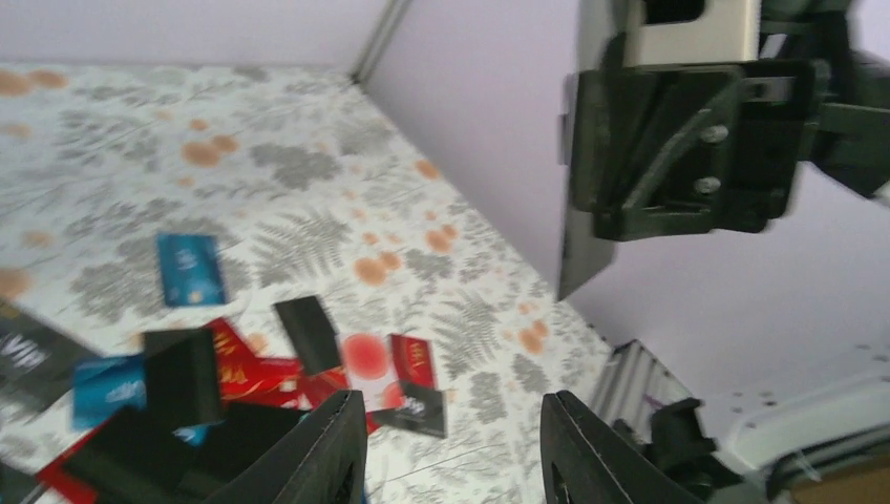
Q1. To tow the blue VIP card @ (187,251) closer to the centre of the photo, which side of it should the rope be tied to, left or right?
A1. right

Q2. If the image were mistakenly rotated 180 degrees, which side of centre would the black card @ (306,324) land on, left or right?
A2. right

